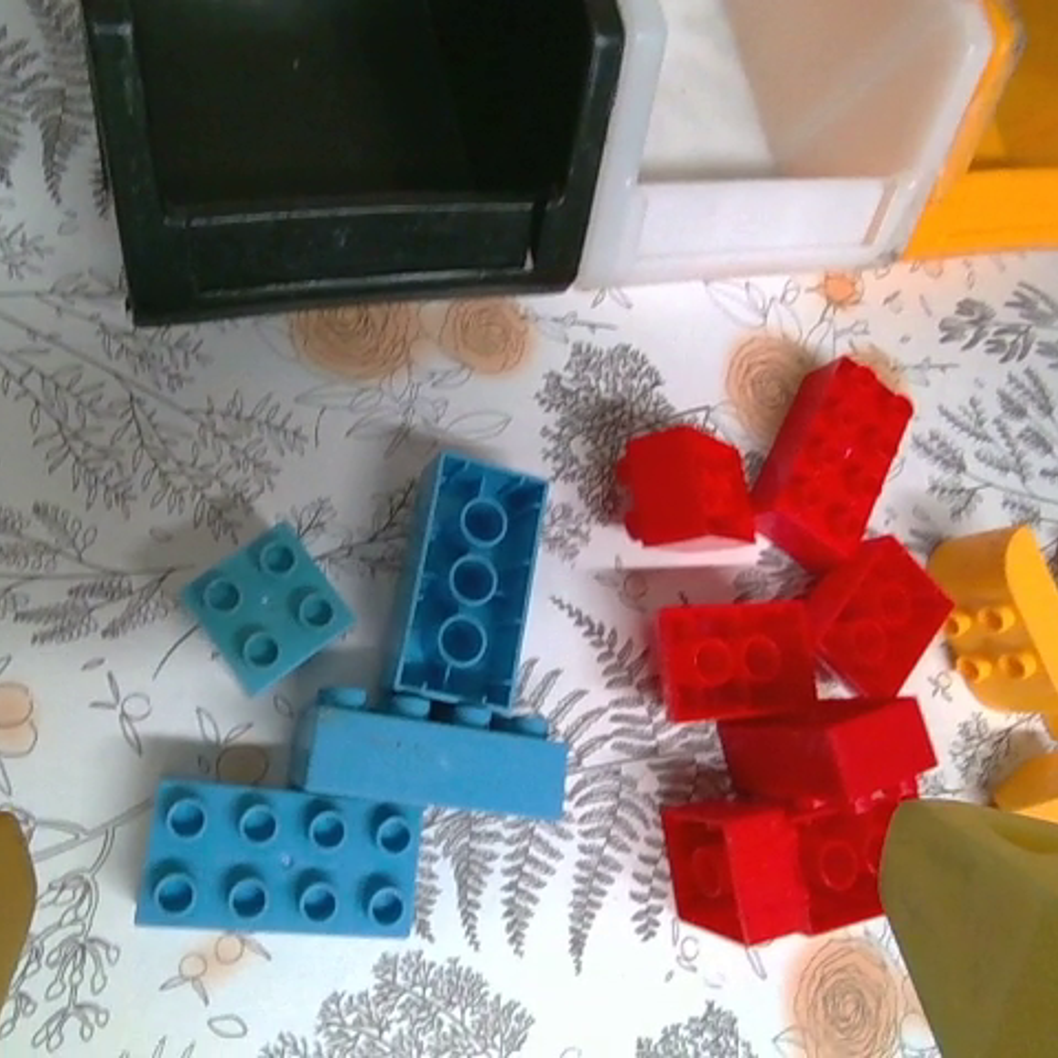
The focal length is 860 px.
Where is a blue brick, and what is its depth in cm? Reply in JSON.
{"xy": [243, 858], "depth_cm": 19.6}
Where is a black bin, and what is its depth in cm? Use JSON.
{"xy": [311, 153], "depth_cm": 25.5}
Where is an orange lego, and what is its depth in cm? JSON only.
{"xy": [1021, 655], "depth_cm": 26.6}
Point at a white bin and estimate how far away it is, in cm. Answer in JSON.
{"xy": [781, 131], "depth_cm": 30.5}
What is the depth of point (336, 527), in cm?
23.8
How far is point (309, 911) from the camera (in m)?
0.197
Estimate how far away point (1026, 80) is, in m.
0.342
